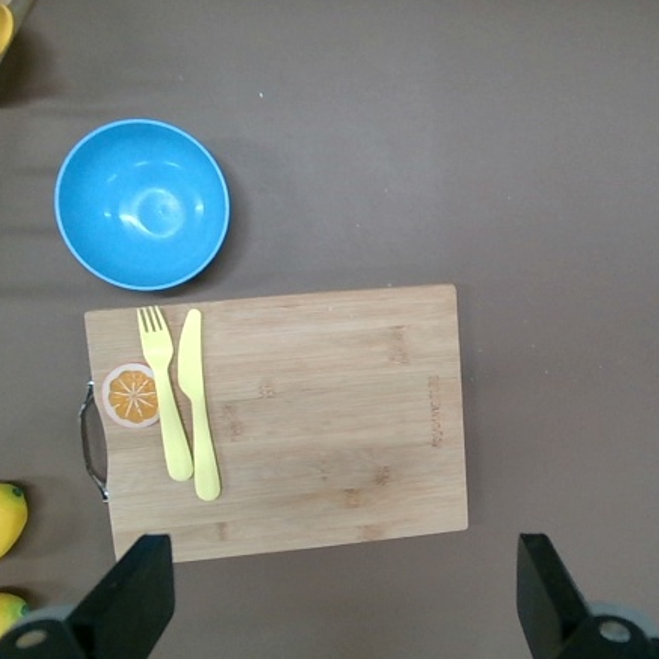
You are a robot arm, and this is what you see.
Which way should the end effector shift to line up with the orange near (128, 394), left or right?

Left

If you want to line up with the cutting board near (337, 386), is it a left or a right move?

Left

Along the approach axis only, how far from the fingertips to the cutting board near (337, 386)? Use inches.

14.5 inches

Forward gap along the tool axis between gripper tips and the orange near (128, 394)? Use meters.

0.344 meters

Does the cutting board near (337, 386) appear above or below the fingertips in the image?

Above

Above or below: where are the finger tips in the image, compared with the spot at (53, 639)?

Above

